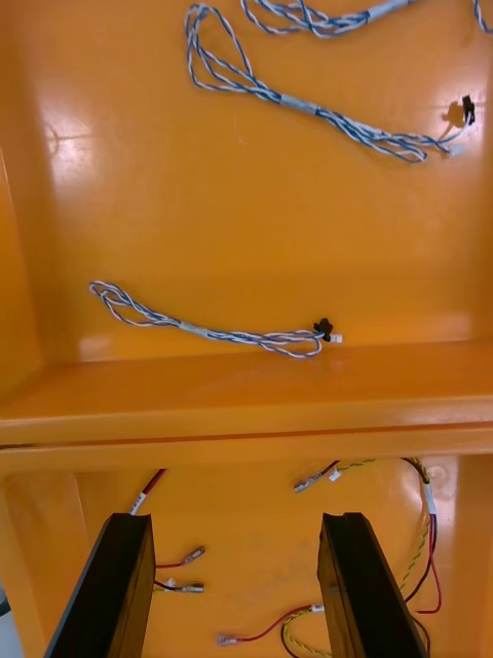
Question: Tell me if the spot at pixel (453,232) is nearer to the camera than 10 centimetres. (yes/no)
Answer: no

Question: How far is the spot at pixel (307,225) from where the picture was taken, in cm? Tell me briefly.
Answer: 23.4 centimetres.

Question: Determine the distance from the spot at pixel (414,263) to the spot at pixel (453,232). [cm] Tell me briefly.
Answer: approx 2.7 centimetres

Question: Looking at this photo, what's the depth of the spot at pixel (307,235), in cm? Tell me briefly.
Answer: 23.6 centimetres, roughly.

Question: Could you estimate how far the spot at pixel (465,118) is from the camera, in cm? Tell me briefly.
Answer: Roughly 21.4 centimetres from the viewpoint.

